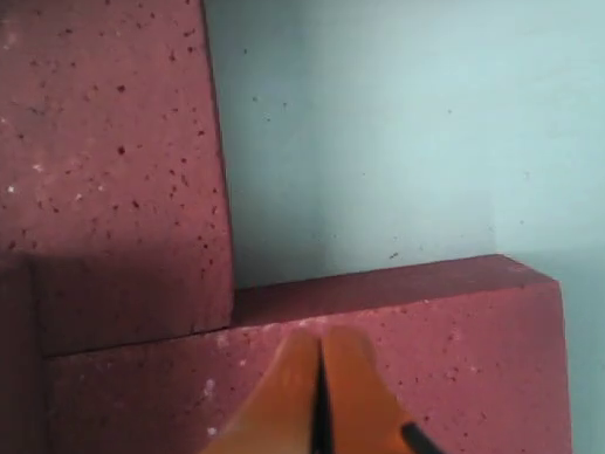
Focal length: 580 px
(1) So how much further back is the spot at (438,87) than the corner brick @ (456,349), then?
[a] 68 mm [b] 214 mm [c] 38 mm [d] 121 mm
Solution: c
(2) Estimate the camera's range to the spot at (437,266).
[a] 240 mm [b] 129 mm [c] 69 mm [d] 37 mm
Solution: a
(3) How much further from the camera does the spot at (393,56) appear to be than the spot at (227,350)?
[a] 26 mm [b] 44 mm
Solution: b
(4) I want the one farther from the camera, the spot at (66,364) or the spot at (243,229).
[a] the spot at (243,229) [b] the spot at (66,364)
Solution: a
